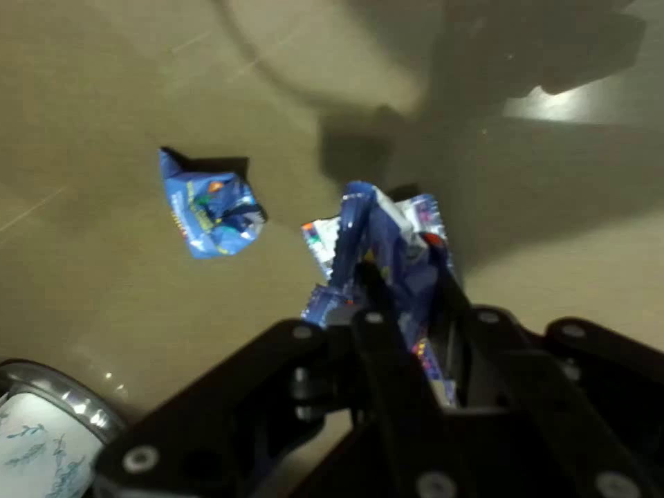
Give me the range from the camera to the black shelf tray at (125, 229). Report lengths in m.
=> I don't see the black shelf tray anywhere in the frame.
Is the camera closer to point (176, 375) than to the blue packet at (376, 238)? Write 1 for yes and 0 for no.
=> 0
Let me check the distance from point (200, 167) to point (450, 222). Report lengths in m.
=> approximately 0.138 meters
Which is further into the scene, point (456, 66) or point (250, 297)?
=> point (250, 297)
